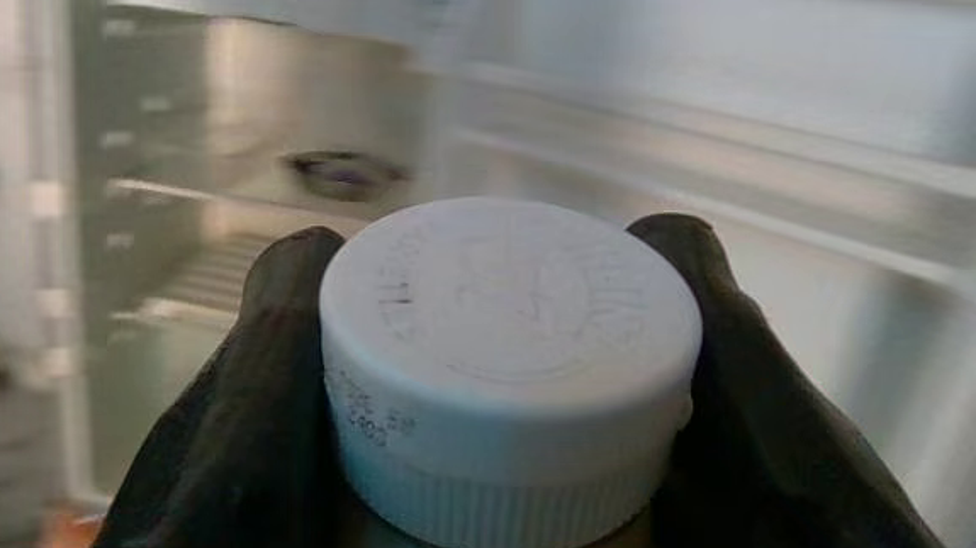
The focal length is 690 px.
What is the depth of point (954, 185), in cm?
32.7
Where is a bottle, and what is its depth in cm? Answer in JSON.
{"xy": [510, 340], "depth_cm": 6.1}
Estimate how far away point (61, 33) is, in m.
0.628
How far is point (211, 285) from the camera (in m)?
0.869
